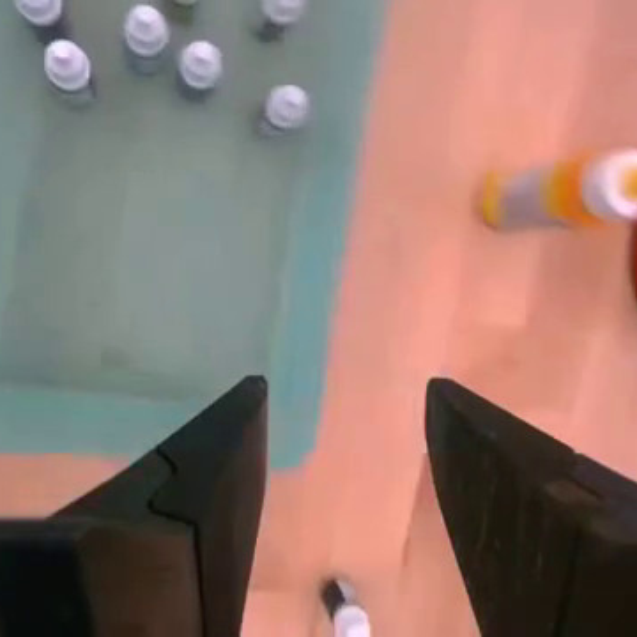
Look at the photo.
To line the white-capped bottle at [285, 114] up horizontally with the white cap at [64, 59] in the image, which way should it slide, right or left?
Left.
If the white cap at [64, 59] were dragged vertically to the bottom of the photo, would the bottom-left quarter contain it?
Yes.
